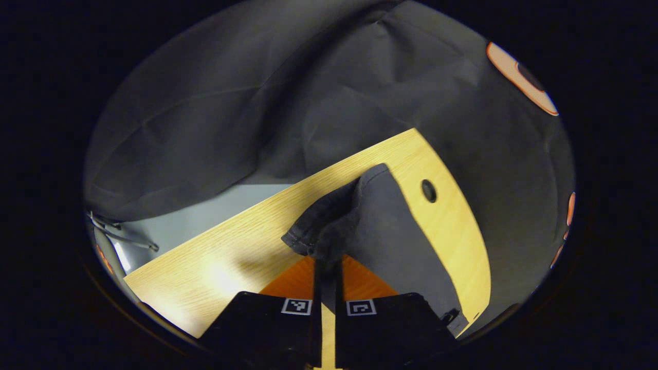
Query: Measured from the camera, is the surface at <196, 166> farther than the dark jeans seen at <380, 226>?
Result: Yes.
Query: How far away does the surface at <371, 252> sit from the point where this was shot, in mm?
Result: About 186 mm from the camera.
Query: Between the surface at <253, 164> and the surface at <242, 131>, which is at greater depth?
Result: I'd go with the surface at <253, 164>.
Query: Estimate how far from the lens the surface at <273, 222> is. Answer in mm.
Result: About 172 mm from the camera.
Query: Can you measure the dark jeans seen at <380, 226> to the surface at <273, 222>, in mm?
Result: I'd say 136 mm.
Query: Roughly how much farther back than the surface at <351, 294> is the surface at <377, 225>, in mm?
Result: About 135 mm further away.
